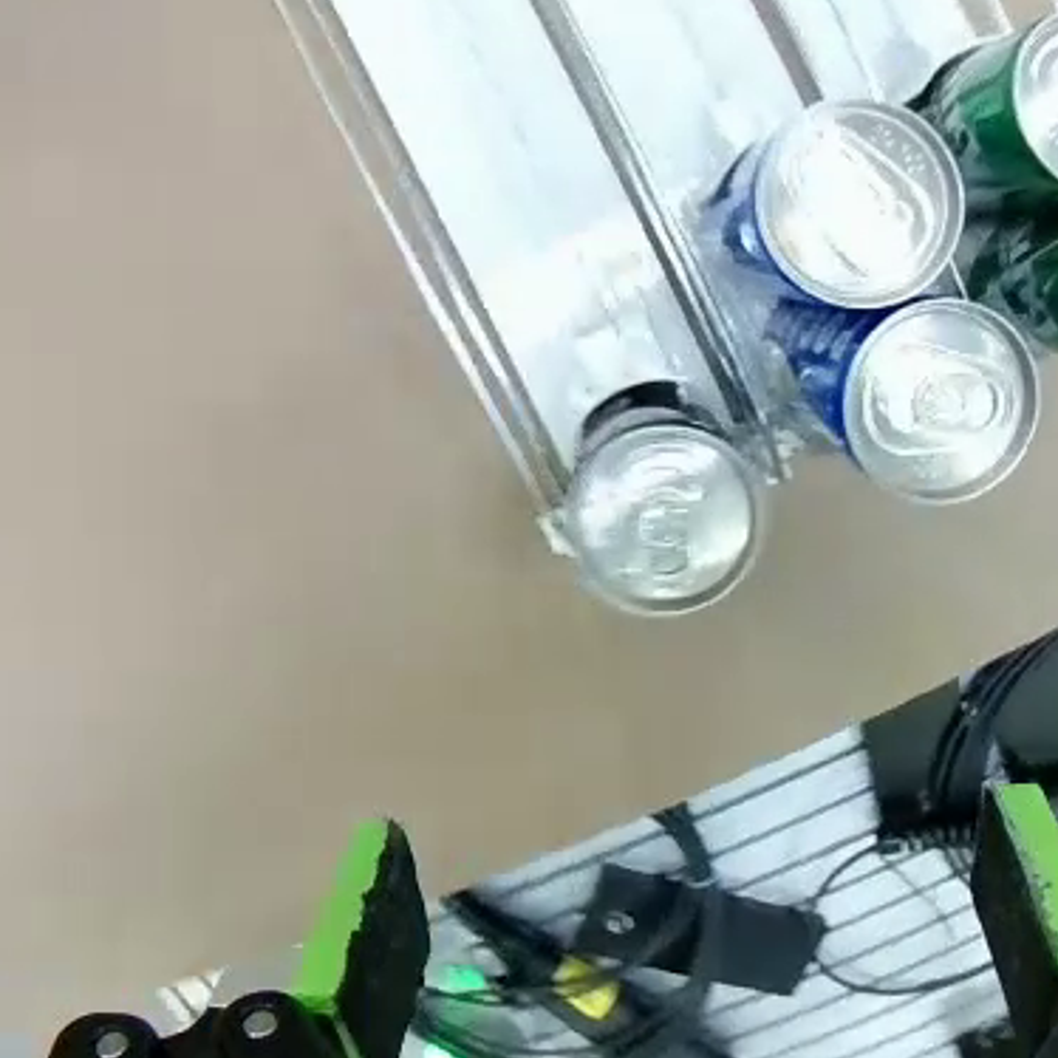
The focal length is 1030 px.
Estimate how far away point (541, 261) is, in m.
0.363
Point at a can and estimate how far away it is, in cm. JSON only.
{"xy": [923, 391], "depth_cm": 24.3}
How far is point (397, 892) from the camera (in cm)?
13.0
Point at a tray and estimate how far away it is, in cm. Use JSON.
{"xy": [547, 41], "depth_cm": 34.2}
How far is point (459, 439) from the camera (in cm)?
38.7
